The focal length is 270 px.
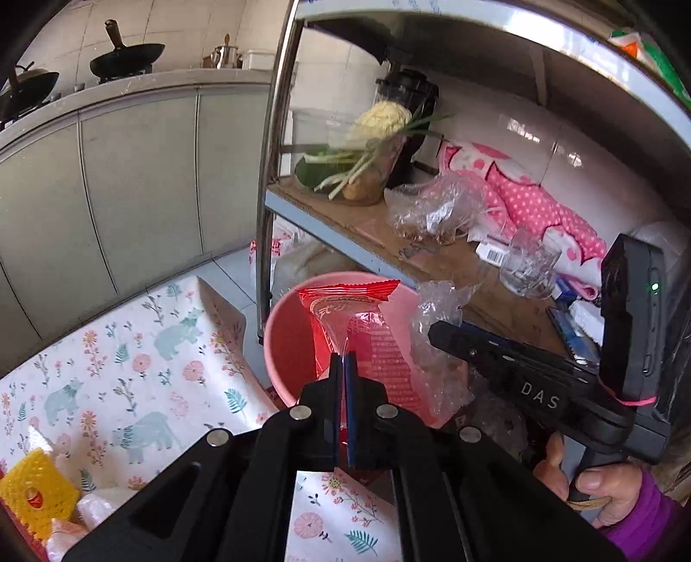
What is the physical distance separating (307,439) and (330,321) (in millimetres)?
88

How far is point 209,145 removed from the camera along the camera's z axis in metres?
0.715

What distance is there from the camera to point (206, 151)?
0.723 metres

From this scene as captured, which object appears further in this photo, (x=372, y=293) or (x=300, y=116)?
(x=300, y=116)

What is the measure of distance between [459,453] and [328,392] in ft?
0.168

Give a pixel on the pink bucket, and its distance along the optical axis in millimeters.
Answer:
[280,341], 272 millimeters

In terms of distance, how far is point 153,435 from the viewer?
0.519ft

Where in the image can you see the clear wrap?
(436, 302)

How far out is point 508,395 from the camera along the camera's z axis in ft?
0.317

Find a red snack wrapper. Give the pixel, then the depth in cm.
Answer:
(358,328), 15.7 cm

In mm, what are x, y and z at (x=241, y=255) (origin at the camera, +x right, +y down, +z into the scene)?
(-453, -173, 1121)

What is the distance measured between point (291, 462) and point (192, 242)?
41.12 inches

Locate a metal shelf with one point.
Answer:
(388, 255)

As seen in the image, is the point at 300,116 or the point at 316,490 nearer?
the point at 316,490

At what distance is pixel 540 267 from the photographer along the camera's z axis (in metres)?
0.297

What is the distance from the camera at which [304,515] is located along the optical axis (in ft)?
0.474

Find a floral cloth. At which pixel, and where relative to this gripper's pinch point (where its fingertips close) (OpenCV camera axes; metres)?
(129, 367), offset (-0.210, 0.037, 0.061)

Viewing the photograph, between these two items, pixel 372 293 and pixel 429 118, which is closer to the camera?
pixel 372 293

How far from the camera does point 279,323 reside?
277 millimetres

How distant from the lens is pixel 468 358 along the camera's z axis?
139 mm

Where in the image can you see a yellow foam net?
[34,493]

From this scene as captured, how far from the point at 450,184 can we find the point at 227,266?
966mm

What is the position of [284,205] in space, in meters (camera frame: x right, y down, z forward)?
(-0.108, -0.164, 0.467)
